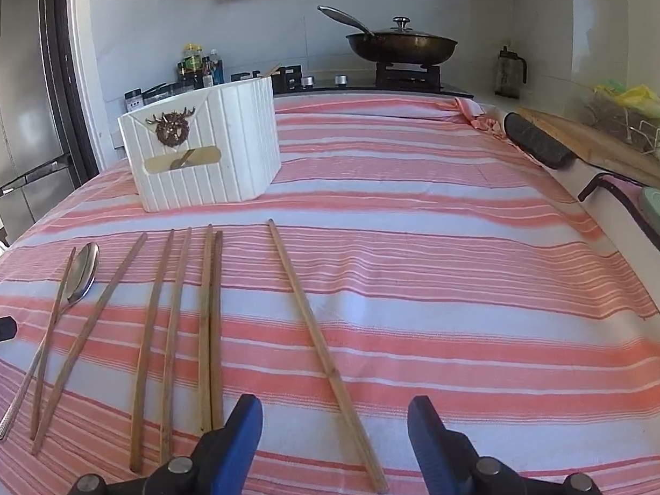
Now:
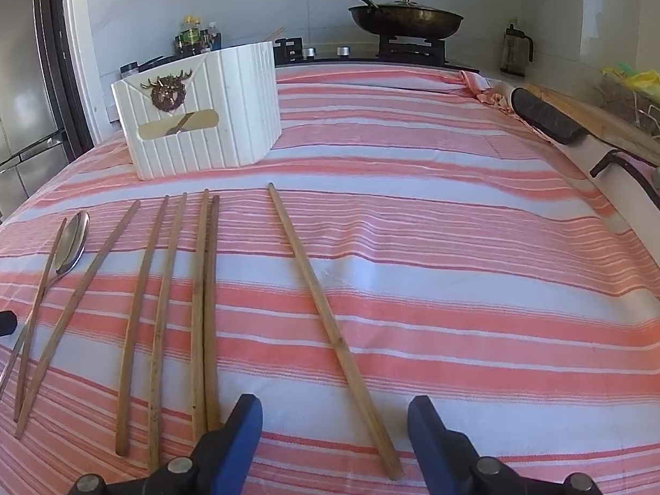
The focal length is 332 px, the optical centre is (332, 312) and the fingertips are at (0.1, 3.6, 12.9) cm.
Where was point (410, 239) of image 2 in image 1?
[400, 273]
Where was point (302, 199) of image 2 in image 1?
[300, 236]
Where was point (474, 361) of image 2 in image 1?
[456, 387]
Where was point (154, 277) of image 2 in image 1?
[162, 309]
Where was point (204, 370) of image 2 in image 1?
[211, 397]
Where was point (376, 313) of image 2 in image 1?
[366, 344]
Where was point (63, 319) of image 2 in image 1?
[76, 346]
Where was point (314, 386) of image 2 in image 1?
[309, 411]
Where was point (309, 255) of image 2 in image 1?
[305, 291]
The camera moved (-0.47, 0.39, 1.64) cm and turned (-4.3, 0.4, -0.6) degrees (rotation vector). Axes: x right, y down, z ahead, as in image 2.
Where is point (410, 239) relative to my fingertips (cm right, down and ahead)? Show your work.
In image 1: (400, 273)
Lens distortion: too large to triangulate
Depth by eye: about 20.2 cm
Right of the camera: about 4.9 cm
Down from the camera: about -4.6 cm
From the fingertips = (right, down, depth) - fingertips = (4.9, -4.6, 20.2) - (0.1, 3.6, 12.9) = (4.8, -8.2, 7.3) cm
Between the fingers? no
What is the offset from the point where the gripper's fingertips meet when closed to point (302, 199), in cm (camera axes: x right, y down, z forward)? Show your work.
In image 1: (300, 236)
Lens distortion: too large to triangulate
Depth by eye: about 24.2 cm
Right of the camera: about -2.3 cm
Down from the camera: about -8.6 cm
From the fingertips = (right, down, depth) - fingertips = (-2.3, -8.6, 24.2) - (0.1, 3.6, 12.9) = (-2.4, -12.2, 11.3) cm
Between the fingers? no
